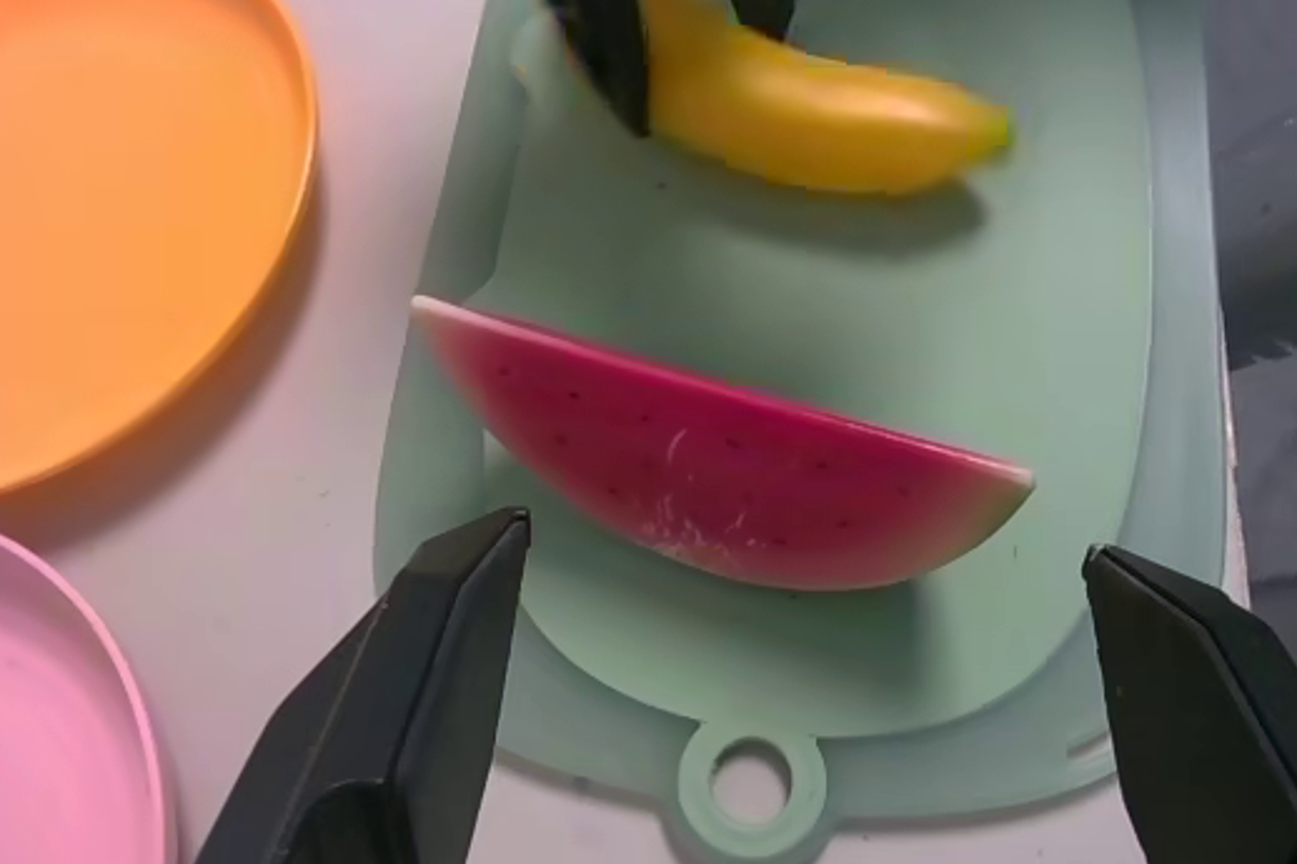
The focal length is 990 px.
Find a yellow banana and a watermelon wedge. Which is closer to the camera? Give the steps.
Yellow banana: pixel (784, 116), depth ≈ 24.1 cm
Watermelon wedge: pixel (757, 487), depth ≈ 18.8 cm
Compare the depths: 18.8 < 24.1
Closer: watermelon wedge
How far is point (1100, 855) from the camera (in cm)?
20.3
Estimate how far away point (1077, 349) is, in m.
0.236
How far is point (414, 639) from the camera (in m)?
0.094
